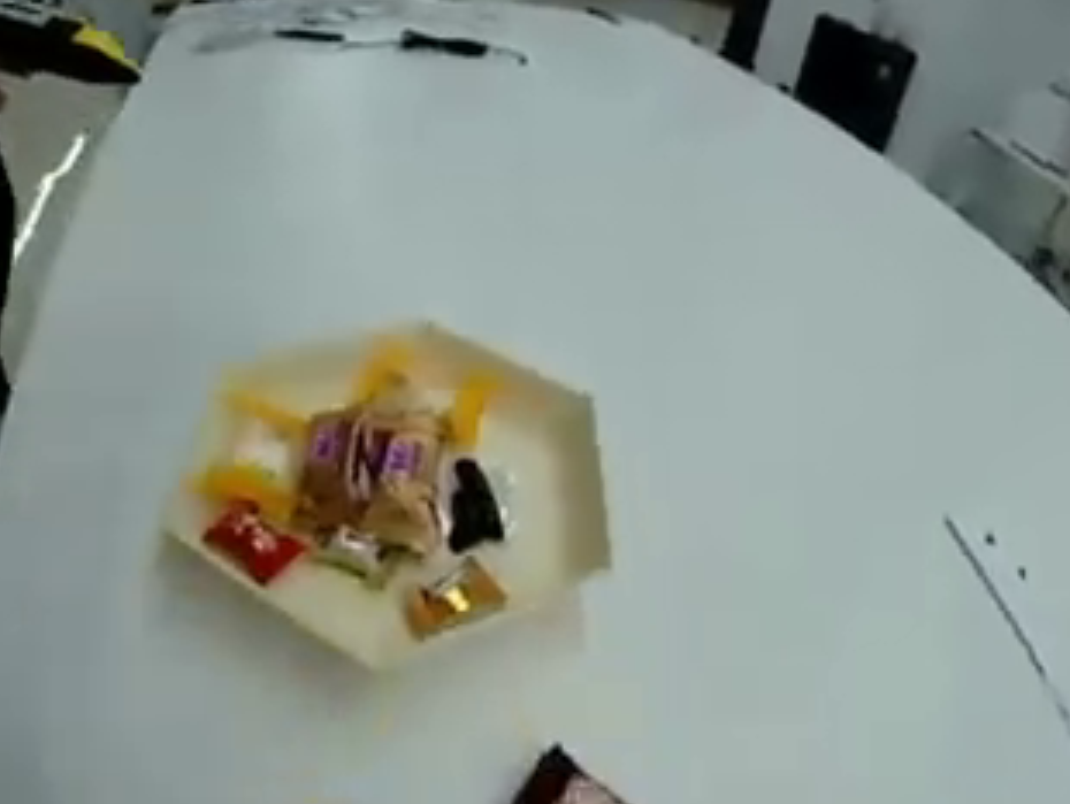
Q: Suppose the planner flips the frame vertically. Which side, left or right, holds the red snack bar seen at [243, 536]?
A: left
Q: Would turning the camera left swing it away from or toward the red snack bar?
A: toward
